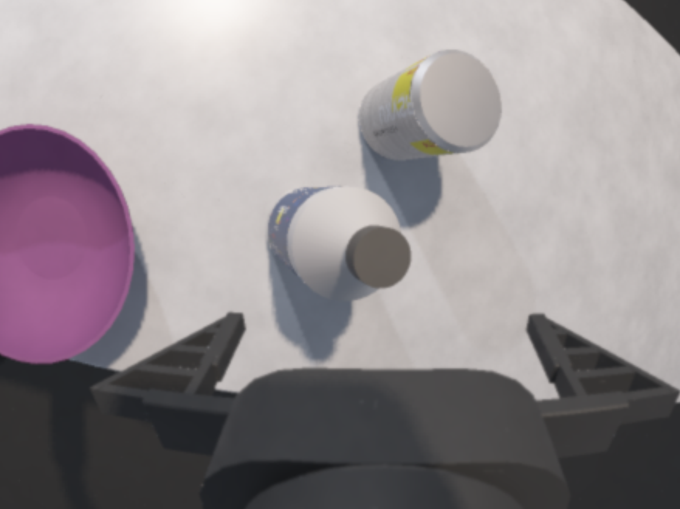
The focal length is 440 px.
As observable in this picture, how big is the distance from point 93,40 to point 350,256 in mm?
285

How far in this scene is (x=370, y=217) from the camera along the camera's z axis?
231 mm

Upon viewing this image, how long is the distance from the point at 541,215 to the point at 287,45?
317mm

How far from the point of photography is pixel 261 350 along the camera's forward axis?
0.371 metres

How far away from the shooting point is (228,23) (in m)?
0.321

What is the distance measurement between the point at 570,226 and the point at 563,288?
0.245ft

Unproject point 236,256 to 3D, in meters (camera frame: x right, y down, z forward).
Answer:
(-0.086, 0.001, 0.353)

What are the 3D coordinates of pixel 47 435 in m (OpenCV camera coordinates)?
(-0.912, 0.552, 1.057)

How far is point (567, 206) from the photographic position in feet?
1.488

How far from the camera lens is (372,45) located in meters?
0.360

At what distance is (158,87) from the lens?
1.029 ft

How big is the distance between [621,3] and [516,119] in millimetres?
296

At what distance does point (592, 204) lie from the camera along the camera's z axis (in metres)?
0.467

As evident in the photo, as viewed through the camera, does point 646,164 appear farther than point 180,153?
Yes

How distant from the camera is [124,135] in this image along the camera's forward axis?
31.2 cm

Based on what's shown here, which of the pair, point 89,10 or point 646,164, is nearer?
point 89,10
